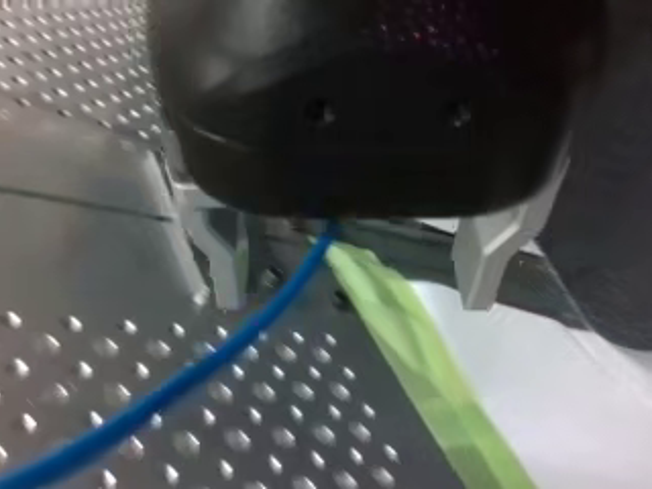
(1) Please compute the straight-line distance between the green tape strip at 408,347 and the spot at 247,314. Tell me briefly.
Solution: ~10 centimeters
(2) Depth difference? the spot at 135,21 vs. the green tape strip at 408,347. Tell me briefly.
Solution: 13 centimeters.
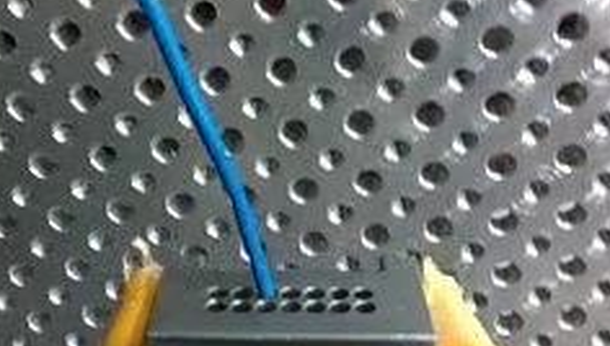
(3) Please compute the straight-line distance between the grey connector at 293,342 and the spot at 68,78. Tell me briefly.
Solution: ~15 centimeters
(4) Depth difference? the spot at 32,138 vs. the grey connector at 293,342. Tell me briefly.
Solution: 13 centimeters.
